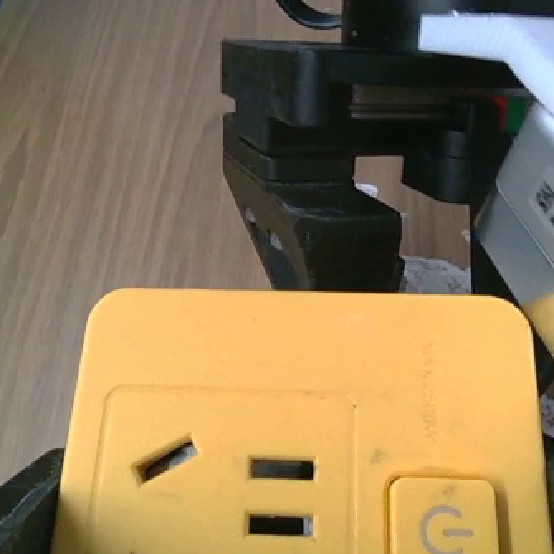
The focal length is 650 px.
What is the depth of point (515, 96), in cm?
11.5
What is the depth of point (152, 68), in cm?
30.1
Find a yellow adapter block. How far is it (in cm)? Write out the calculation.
Pixel: (306, 470)
Edges: (65, 471), (543, 471)
Size in pixels = 543 - 65 = 478 px
Real size: about 5.7 cm
Depth = focal length * real size / size in pixels = 650 * 5.7 / 478 = 7.8 cm
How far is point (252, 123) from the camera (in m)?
0.137
